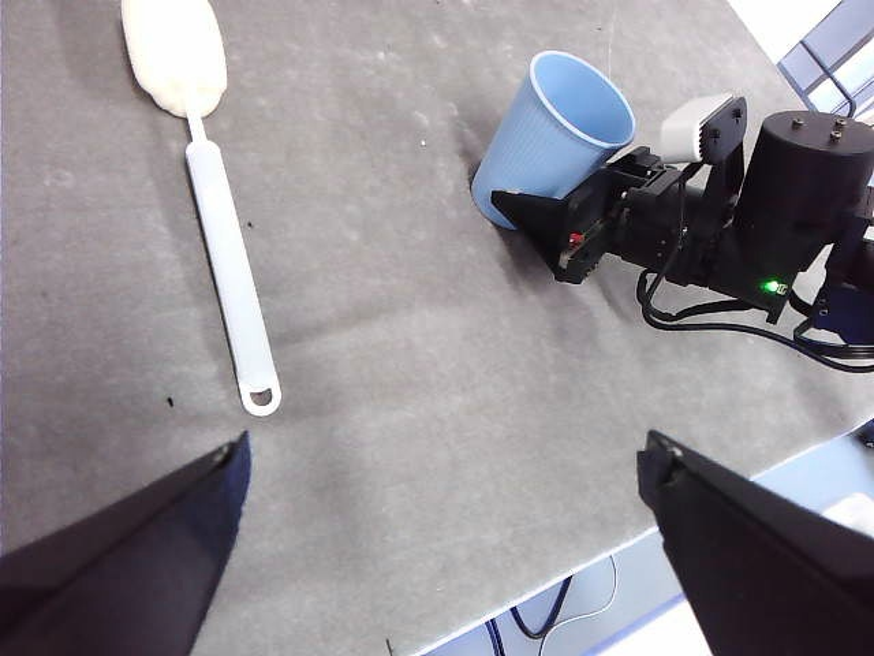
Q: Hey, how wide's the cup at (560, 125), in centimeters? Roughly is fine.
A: Maybe 7 centimeters.
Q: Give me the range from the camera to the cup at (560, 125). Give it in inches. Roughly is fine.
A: It's about 14 inches away.
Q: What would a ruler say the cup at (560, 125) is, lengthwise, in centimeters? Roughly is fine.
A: Looks like 12 centimeters.
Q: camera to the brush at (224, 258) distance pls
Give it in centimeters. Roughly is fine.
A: Approximately 33 centimeters.
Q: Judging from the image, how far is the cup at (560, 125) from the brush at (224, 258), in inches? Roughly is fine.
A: Around 8 inches.
